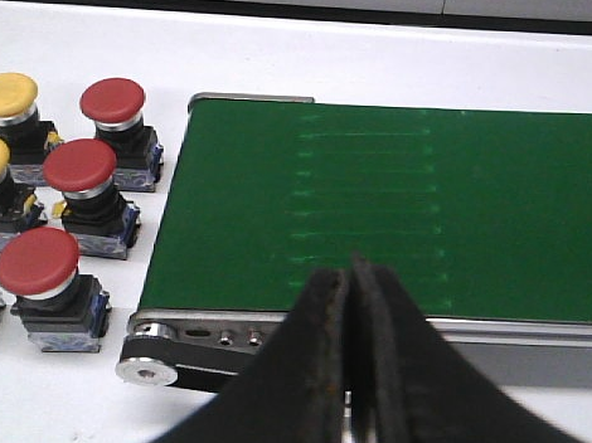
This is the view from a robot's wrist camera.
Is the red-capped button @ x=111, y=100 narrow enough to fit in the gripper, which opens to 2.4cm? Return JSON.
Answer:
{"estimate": false}
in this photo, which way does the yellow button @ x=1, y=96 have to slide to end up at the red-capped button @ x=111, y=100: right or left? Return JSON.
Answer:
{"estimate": "right"}
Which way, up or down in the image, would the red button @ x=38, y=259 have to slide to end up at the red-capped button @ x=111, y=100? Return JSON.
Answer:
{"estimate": "up"}
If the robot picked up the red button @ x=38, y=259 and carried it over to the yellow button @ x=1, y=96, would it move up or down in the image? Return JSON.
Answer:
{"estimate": "up"}
